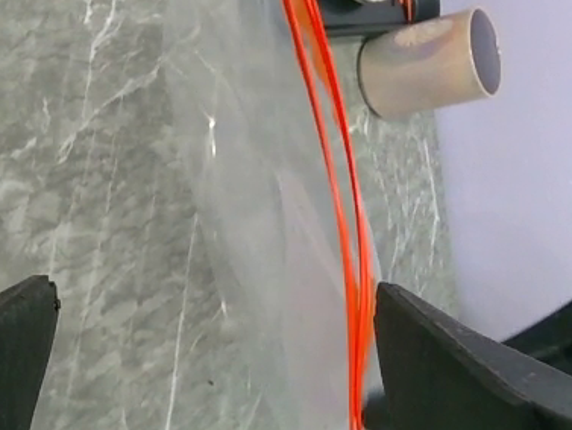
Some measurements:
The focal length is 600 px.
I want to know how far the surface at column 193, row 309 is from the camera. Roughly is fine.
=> Approximately 41 centimeters.
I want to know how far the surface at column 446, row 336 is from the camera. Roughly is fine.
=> Approximately 11 centimeters.
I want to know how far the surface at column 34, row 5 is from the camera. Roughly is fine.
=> Approximately 33 centimeters.
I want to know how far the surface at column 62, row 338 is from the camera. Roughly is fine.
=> Approximately 32 centimeters.
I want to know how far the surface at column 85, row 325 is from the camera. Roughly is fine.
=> Approximately 34 centimeters.
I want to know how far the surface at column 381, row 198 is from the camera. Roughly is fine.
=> Approximately 63 centimeters.
